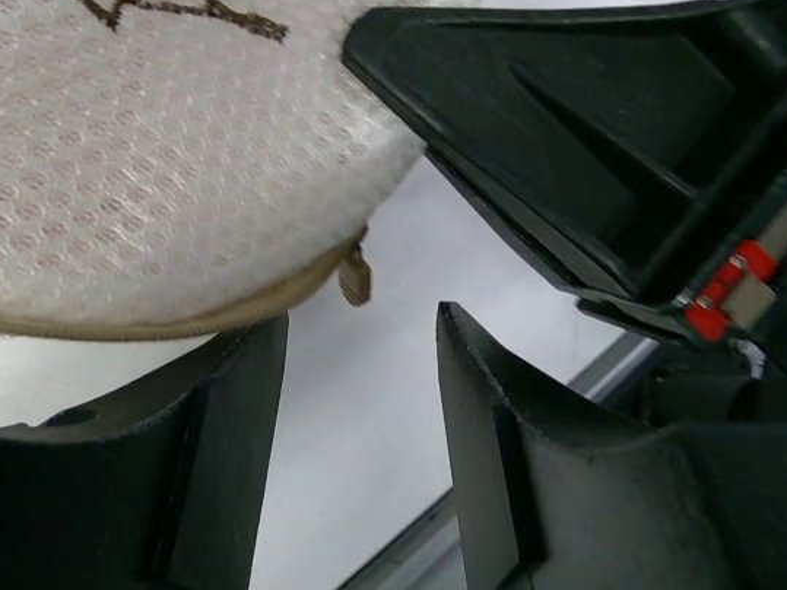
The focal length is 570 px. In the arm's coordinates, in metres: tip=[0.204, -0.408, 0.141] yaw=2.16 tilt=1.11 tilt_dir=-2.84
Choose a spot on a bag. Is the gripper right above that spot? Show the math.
Bag: pixel (156, 158)
Going straight down, the gripper lands at: (357, 311)
Gap right in the picture ≈ -0.056 m
Gap up in the picture ≈ 0.024 m
Picture right, in the arm's axes = (cos(yaw), sin(yaw)) = (cos(2.16), sin(2.16)) = (-0.556, 0.831)
Picture up, in the arm's axes = (-sin(yaw), cos(yaw)) = (-0.831, -0.556)
Move = gap right * picture right + gap up * picture up = -0.056 * (-0.556, 0.831) + 0.024 * (-0.831, -0.556) = (0.011, -0.060) m
New position = tip + move = (0.204, -0.408) + (0.011, -0.060) = (0.215, -0.468) m
Length of the move = sqrt(0.011^2 + (-0.060)^2) = 0.061 m
Lined up (within 0.02 m)? 0.061 >= 0.02, so no
